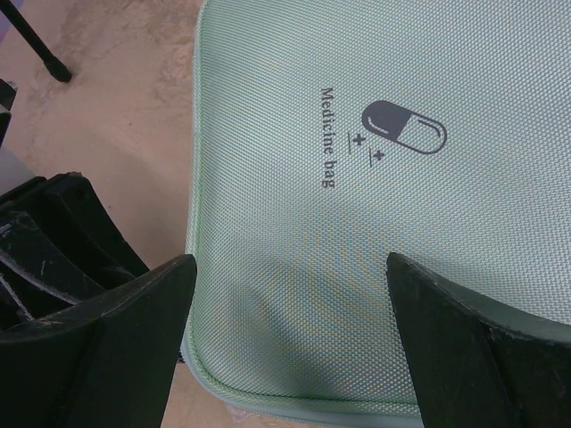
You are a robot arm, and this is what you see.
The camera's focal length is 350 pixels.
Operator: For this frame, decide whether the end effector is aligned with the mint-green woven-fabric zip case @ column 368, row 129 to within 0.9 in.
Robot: no
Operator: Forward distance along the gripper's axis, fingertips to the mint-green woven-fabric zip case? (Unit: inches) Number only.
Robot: 2.2
